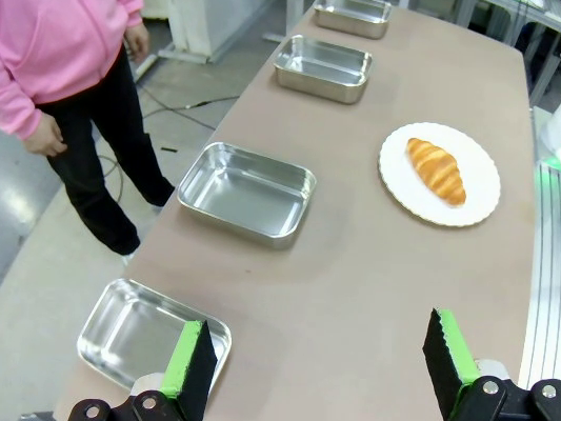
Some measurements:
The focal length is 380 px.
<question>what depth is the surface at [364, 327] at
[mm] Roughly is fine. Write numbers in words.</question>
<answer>Four hundred ninety millimetres</answer>
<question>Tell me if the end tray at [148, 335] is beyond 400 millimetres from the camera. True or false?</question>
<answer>True</answer>
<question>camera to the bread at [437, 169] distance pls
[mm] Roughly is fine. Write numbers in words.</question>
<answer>Five hundred ninety-six millimetres</answer>
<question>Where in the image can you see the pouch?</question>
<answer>No pouch in this image</answer>
